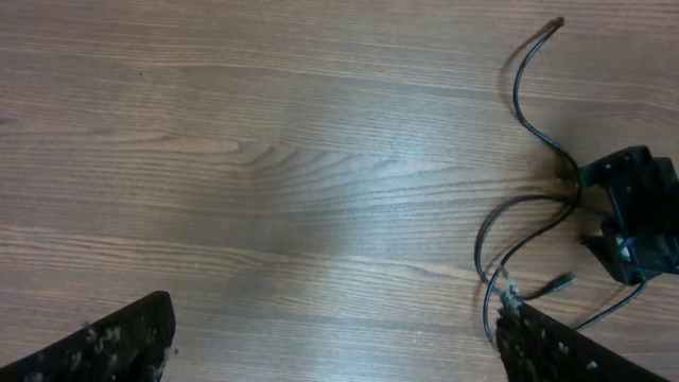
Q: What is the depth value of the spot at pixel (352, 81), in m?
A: 0.411 m
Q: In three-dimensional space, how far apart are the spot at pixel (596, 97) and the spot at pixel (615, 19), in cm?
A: 10.1 cm
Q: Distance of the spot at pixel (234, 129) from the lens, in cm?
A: 40.3 cm
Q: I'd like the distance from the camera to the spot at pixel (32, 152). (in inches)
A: 15.4 in
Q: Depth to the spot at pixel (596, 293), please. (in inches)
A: 16.7 in
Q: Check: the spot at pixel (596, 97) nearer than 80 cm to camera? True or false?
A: True
